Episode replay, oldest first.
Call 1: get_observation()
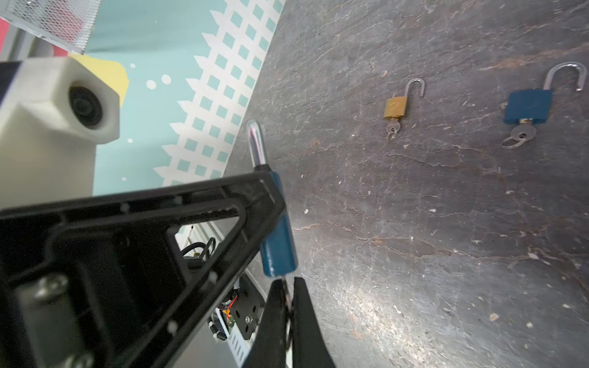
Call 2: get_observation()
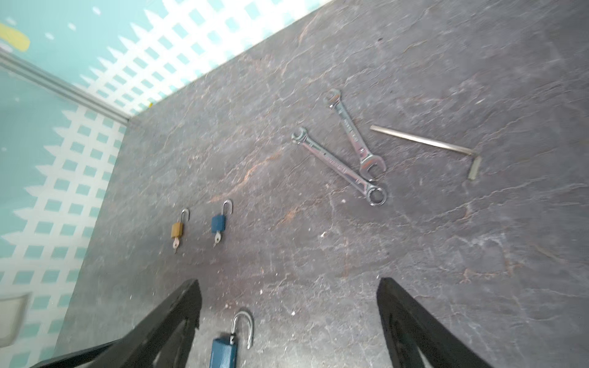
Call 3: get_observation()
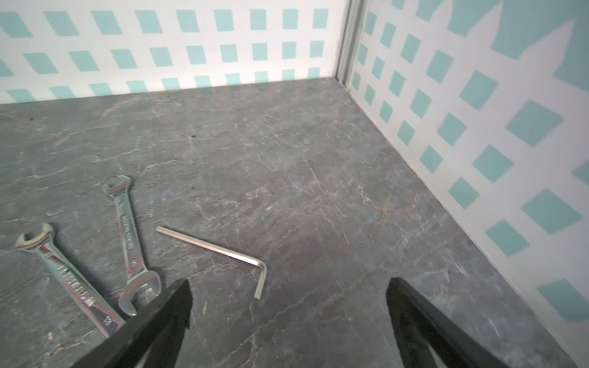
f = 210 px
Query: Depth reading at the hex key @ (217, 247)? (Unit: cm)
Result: 19 centimetres
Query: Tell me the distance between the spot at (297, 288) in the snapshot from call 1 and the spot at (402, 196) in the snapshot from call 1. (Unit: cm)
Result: 20 centimetres
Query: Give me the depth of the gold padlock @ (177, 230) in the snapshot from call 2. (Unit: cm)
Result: 39 centimetres
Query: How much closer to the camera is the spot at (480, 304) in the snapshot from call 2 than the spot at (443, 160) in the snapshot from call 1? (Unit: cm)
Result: 4 centimetres
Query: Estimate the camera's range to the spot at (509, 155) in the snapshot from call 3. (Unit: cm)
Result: 21 centimetres
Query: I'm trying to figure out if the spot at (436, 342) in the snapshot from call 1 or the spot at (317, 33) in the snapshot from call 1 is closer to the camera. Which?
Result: the spot at (436, 342) in the snapshot from call 1
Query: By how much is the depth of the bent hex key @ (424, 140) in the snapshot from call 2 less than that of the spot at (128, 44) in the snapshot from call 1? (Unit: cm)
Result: 24 centimetres
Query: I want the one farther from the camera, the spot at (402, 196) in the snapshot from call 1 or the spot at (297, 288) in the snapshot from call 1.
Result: the spot at (402, 196) in the snapshot from call 1
